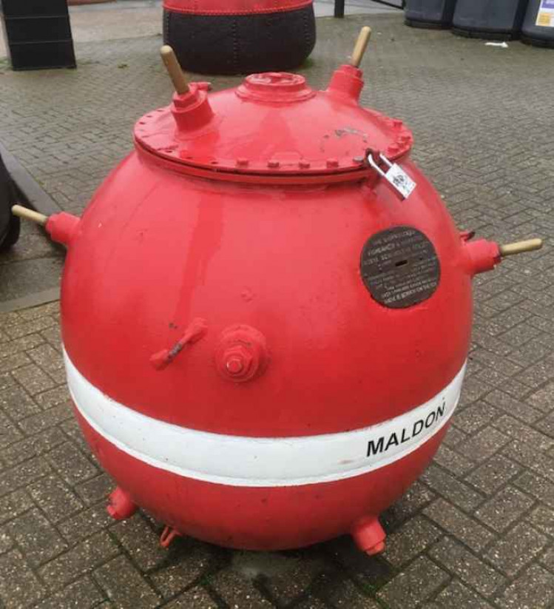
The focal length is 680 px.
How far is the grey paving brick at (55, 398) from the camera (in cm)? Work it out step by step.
Edge pixels: (35, 398), (70, 398)
True span ≈ 18.7 cm
Span in the image = 70 − 35 = 35 px
Distance from the camera = focal length × true span ÷ span in the image = 680 × 18.7 ÷ 35 = 363.3 cm
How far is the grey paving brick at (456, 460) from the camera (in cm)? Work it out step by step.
Edge pixels: (436, 454), (471, 469)
True span ≈ 17.8 cm
Span in the image = √((471 − 436)² + (469 − 454)²) = 38 px
Distance from the camera = focal length × true span ÷ span in the image = 680 × 17.8 ÷ 38 = 318.5 cm
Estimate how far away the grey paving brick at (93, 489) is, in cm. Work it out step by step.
Edge pixels: (76, 486), (115, 486)
True span ≈ 17.2 cm
Span in the image = 115 − 76 = 39 px
Distance from the camera = focal length × true span ÷ span in the image = 680 × 17.2 ÷ 39 = 299.9 cm
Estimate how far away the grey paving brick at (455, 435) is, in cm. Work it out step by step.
Edge pixels: (457, 425), (450, 447)
True span ≈ 11.8 cm
Span in the image = √((457 − 450)² + (447 − 425)²) = 23 px
Distance from the camera = focal length × true span ÷ span in the image = 680 × 11.8 ÷ 23 = 348.9 cm
